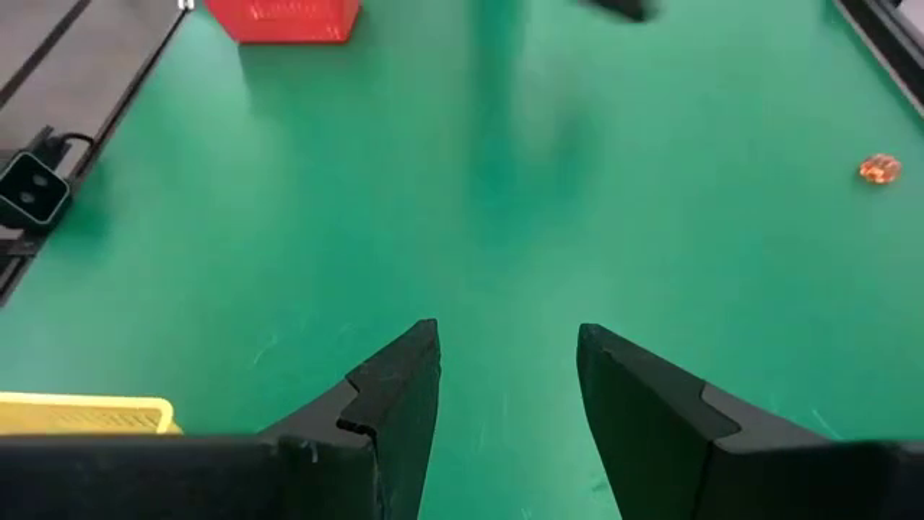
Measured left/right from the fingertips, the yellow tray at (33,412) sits 0.23 metres to the left.
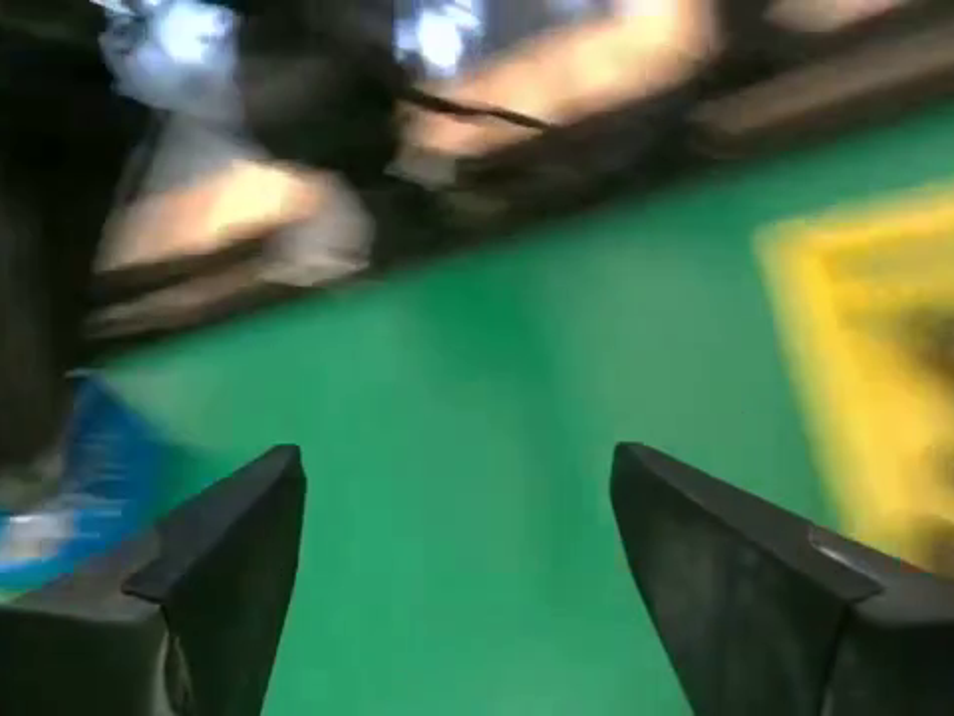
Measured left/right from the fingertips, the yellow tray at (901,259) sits 0.15 metres to the right.
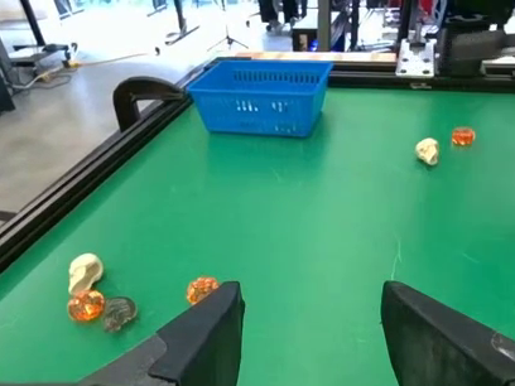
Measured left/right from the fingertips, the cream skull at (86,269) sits 0.15 metres to the left.
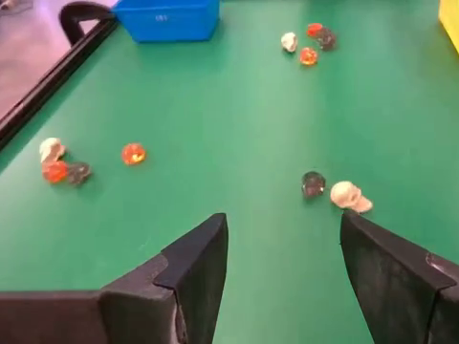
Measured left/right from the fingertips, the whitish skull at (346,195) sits 0.06 metres to the right.
